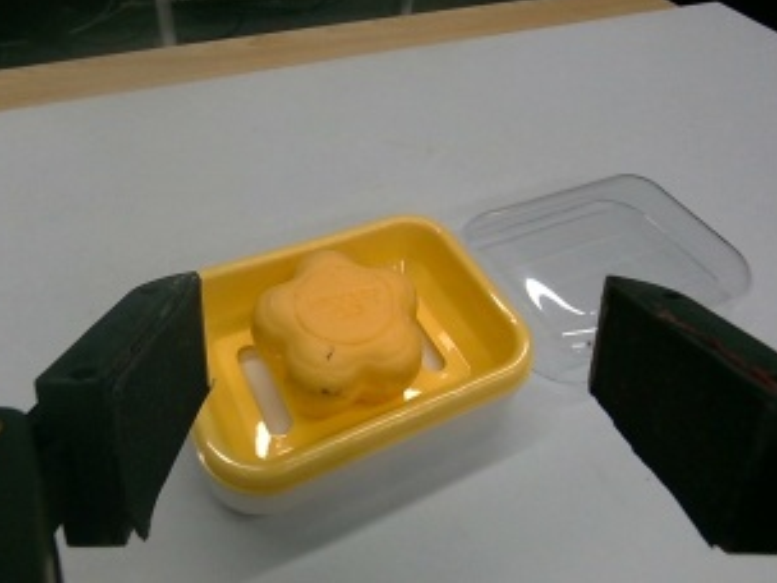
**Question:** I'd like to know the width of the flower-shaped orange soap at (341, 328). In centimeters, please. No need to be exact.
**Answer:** 6

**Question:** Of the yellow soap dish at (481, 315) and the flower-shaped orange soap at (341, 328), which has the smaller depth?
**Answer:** flower-shaped orange soap

